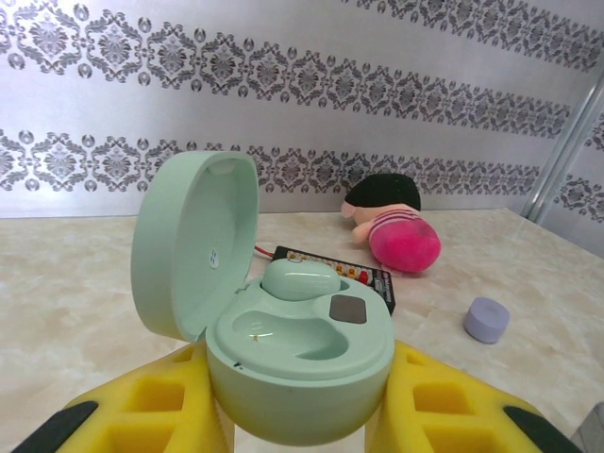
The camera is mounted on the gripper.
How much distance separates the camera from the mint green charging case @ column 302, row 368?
About 2.5 inches.
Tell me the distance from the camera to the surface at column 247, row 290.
Around 3.7 inches.
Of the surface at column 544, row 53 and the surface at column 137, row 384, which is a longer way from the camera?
Farther: the surface at column 544, row 53
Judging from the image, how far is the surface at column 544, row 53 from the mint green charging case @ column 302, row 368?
It comes to 32.4 inches.
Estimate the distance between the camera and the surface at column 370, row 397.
Looks like 2.7 inches.
